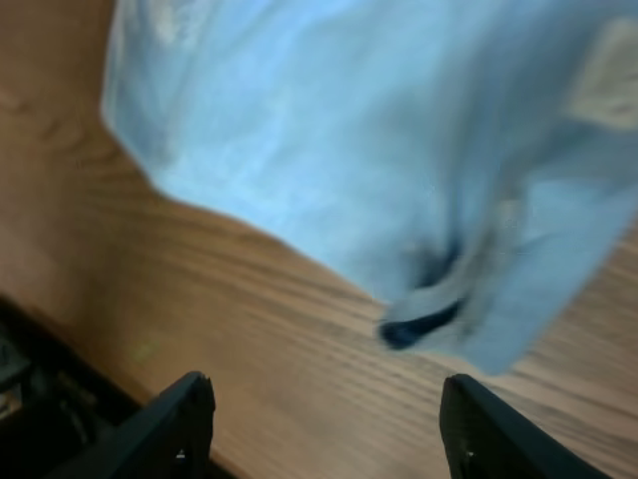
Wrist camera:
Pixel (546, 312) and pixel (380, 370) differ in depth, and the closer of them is pixel (546, 312).
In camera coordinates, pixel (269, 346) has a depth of 25.8 cm.
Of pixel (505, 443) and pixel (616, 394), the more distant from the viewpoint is pixel (616, 394).
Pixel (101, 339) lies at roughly 34.8 cm from the camera.
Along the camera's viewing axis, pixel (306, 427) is 26.3 cm out.
